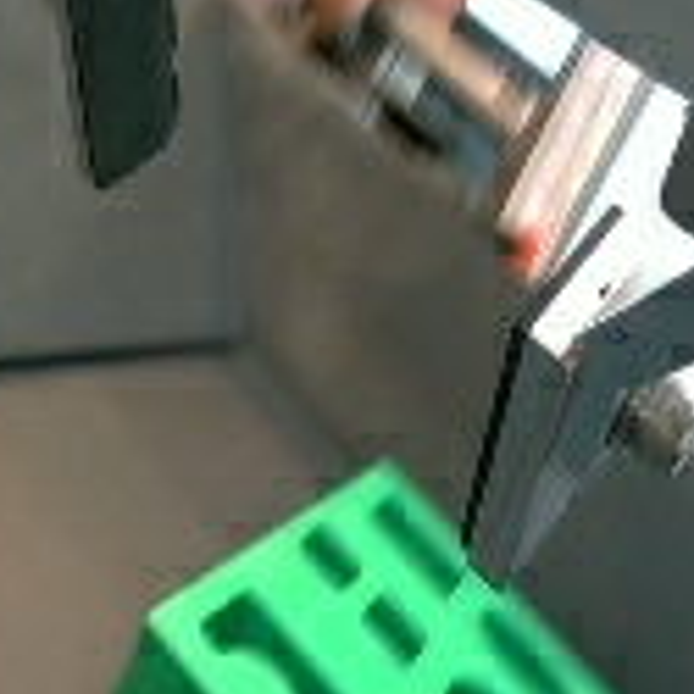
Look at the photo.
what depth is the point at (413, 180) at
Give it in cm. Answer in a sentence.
The distance from the camera to the point at (413, 180) comes out to 61.3 cm.
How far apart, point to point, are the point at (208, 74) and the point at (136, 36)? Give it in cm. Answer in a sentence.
The Euclidean distance from the point at (208, 74) to the point at (136, 36) measures 50.5 cm.
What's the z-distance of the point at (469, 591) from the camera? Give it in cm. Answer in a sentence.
From the viewpoint of this photo, the point at (469, 591) is 46.5 cm away.
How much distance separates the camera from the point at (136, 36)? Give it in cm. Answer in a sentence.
From where the picture was taken, the point at (136, 36) is about 15.1 cm away.
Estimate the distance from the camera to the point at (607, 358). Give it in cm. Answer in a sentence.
The point at (607, 358) is at a depth of 10.9 cm.
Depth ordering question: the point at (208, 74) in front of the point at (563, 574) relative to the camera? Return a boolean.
False
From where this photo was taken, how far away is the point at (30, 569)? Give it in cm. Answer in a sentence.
The point at (30, 569) is at a depth of 36.1 cm.
